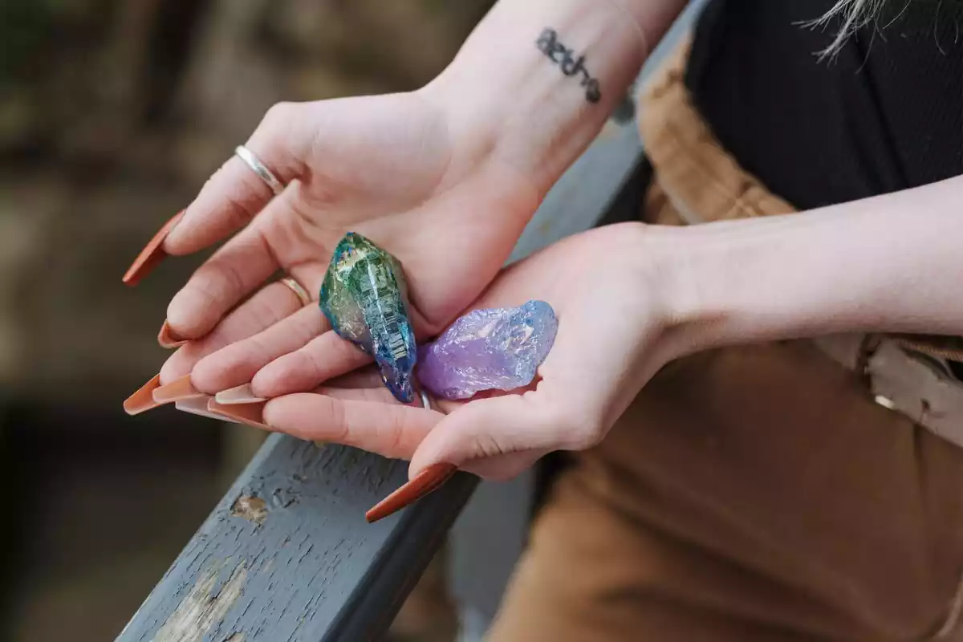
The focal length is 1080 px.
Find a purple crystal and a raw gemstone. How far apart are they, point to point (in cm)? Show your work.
Purple crystal: at (488, 351), depth ~ 44.3 cm
Raw gemstone: at (372, 309), depth ~ 43.5 cm
Gap in the image plane ~ 4.9 cm
Depth gap = 44.3 - 43.5 = 0.8 cm
Distance = sqrt(gap in the image plane**2 + depth gap**2) = sqrt(4.9**2 + 0.8**2) = 5.0 cm
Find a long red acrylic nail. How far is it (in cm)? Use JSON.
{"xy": [412, 491], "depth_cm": 38.6}
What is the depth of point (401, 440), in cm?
40.1
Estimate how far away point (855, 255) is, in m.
0.393
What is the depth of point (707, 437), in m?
0.485
